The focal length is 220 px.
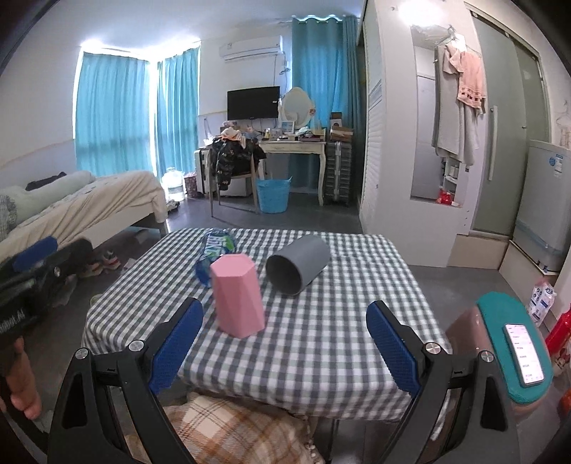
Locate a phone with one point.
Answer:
[523,352]

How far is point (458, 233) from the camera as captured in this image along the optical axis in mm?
1142

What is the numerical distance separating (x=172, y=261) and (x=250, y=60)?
9.853ft

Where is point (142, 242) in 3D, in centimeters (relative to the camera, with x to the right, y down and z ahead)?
(-122.1, 1.9, 159.6)

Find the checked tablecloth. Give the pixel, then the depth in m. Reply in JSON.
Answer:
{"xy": [321, 339], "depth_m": 0.259}

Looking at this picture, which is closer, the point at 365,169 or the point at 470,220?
the point at 470,220

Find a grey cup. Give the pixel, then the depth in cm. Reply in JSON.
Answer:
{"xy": [298, 265], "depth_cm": 31.0}

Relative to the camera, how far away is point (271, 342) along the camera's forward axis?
25.5 cm

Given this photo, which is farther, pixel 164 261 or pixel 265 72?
pixel 265 72

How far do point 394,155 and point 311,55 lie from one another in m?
2.107

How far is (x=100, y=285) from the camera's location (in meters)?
1.036

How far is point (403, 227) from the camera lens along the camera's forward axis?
3.915 feet

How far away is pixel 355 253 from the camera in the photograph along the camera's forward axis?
0.449 metres

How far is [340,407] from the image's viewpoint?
0.642 feet

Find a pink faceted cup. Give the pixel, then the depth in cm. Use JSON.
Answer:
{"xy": [237, 294], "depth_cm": 23.6}

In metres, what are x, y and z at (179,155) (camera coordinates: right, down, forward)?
(-1.734, -1.379, 3.108)

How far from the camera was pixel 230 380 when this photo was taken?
0.203 m

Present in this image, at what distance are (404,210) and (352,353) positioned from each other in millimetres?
1141

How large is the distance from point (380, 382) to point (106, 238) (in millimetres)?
1603

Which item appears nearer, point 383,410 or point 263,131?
point 383,410

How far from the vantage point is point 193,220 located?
80.15 inches
